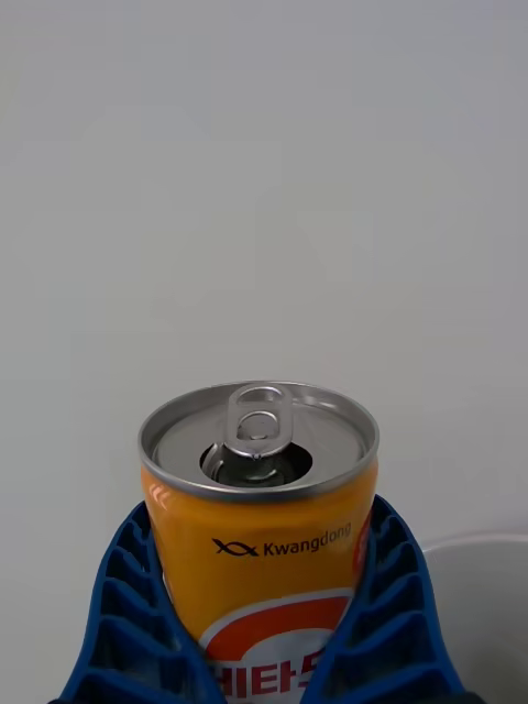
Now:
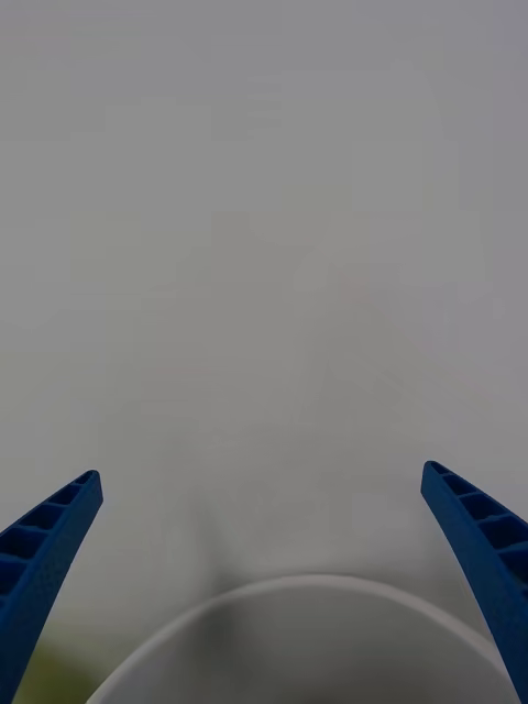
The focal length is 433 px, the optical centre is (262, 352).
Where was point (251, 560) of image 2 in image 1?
[416, 523]
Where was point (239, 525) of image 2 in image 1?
[404, 500]
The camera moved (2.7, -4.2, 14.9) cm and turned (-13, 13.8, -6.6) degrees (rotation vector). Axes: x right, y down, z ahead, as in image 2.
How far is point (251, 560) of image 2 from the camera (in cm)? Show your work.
Match in image 1: (416, 523)
Lens distortion: small
Corrected for the turn = (416, 523) rotated by (13, -13.8, 6.6) degrees = (287, 421)
Shift in y = 421 - 560 = -139 px
Pixels from centre = 421 - 352 = 69 px
Depth = (focal length * move down - pixels from centre * move ahead) / shift = (433 * (-4.2) - 69 * 14.9) / (-139) = (-1818.6 - 1028.1) / (-139) = -2846.7 / (-139) = 20.5 cm
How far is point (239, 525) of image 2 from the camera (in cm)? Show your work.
Match in image 1: (404, 500)
Lens distortion: small
Corrected for the turn = (404, 500) rotated by (13, -13.8, 6.6) degrees = (280, 400)
Shift in y = 400 - 525 = -125 px
Pixels from centre = 400 - 352 = 48 px
Depth = (focal length * move down - pixels from centre * move ahead) / shift = (433 * (-4.2) - 48 * 14.9) / (-125) = (-1818.6 - 715.2) / (-125) = -2533.8 / (-125) = 20.3 cm
